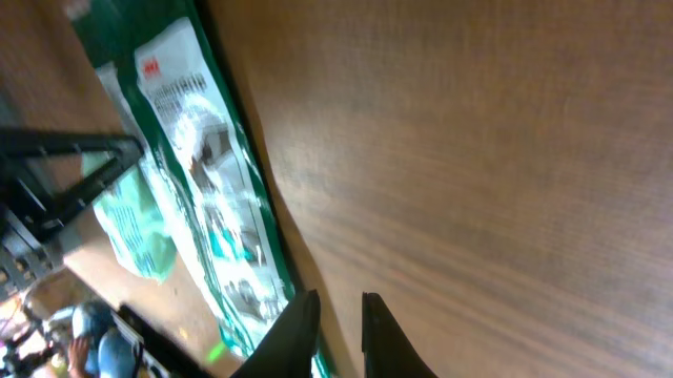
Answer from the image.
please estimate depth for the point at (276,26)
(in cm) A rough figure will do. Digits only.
15
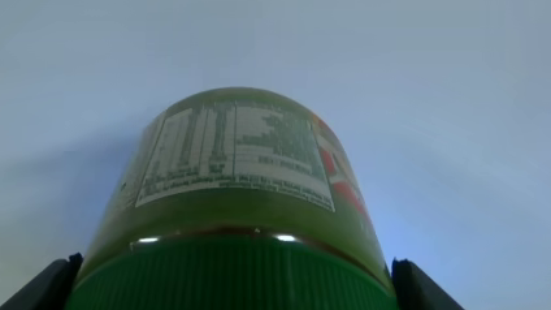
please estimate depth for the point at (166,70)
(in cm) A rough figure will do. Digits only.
18
